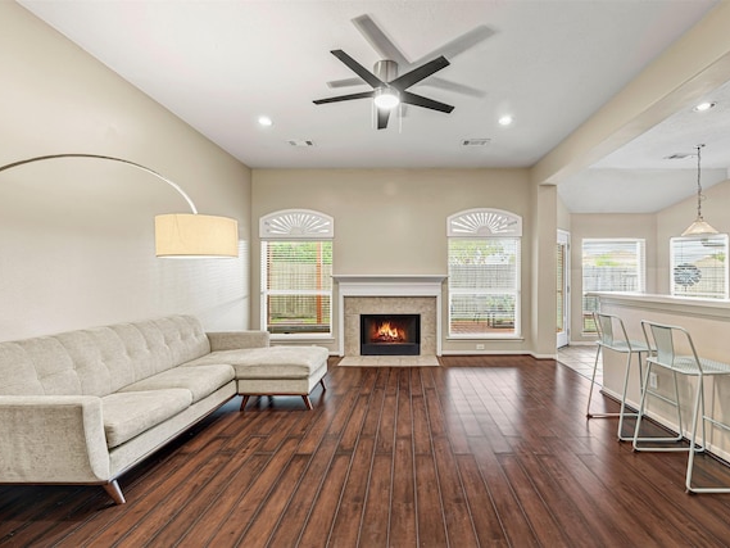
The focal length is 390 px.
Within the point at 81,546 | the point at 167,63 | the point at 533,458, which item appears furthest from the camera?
the point at 167,63

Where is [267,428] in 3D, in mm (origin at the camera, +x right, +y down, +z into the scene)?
(-840, 1332, 3388)

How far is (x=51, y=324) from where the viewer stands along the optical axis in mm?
2842

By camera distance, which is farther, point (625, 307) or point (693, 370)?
point (625, 307)

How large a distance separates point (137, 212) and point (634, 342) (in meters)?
4.76

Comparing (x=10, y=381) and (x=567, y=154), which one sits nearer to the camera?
(x=10, y=381)

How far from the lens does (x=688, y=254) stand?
695 centimetres

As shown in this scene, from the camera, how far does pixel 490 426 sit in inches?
132

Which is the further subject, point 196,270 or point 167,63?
point 196,270

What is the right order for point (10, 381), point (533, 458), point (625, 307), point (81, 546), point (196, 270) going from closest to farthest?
point (81, 546) < point (10, 381) < point (533, 458) < point (625, 307) < point (196, 270)

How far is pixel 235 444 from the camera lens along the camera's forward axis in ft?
10.1

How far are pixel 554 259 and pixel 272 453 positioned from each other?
496cm

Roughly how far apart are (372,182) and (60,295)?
4.48 meters

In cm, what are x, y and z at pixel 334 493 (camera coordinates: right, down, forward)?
(-18, 132, 235)

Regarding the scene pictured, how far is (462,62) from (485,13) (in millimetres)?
579

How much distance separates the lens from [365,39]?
9.45 feet

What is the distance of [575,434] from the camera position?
124 inches

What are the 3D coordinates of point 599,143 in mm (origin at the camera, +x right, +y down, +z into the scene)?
(2460, -1368, 4025)

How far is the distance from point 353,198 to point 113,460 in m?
4.87

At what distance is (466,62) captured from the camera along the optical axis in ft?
10.4

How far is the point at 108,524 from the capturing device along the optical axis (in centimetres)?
209

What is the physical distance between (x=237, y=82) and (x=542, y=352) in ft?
17.8

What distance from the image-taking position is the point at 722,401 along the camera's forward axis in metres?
2.67
